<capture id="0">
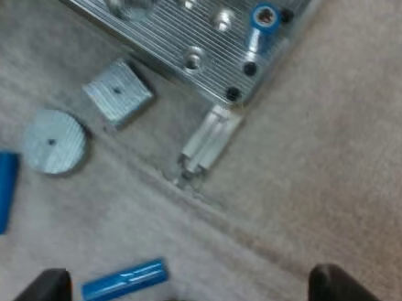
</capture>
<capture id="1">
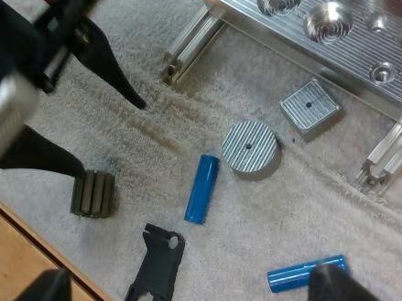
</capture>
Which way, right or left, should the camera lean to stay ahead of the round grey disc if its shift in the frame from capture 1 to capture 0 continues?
Left.

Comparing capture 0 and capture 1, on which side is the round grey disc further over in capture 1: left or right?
Right.

